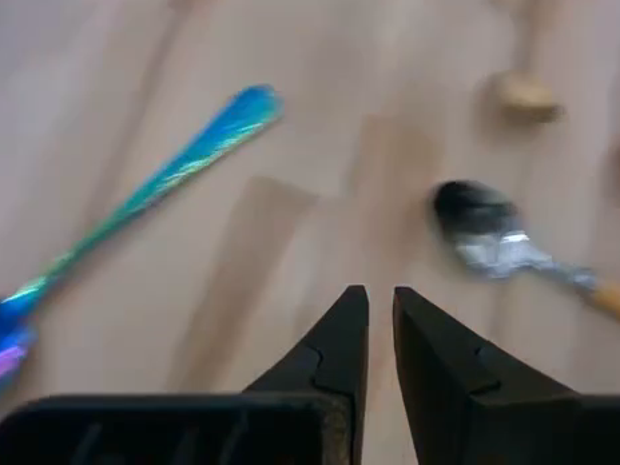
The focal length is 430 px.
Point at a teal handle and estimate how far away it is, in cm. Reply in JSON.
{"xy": [253, 110], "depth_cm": 20.6}
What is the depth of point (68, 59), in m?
0.197
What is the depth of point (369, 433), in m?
0.194
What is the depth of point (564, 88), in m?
0.245
